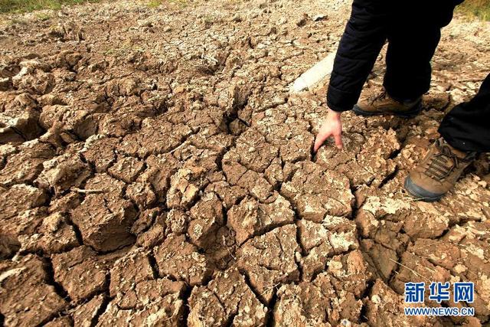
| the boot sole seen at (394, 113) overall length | 0.28 m |
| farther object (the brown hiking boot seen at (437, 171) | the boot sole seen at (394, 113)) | the boot sole |
